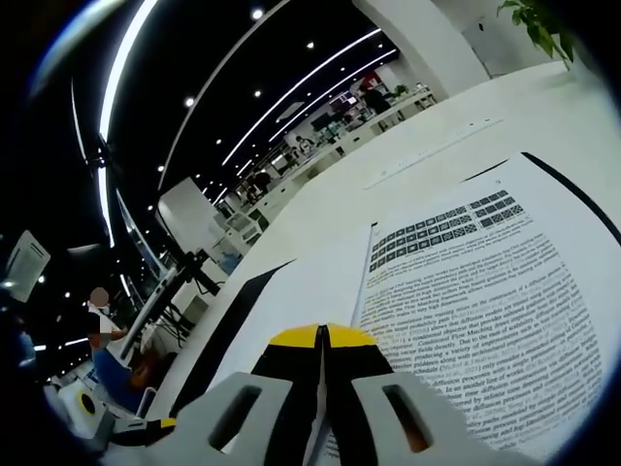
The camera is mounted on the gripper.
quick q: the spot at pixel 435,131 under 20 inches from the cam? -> yes
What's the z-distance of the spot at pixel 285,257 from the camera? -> Looks like 35.2 centimeters.
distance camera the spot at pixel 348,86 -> Roughly 538.6 centimeters from the viewpoint.
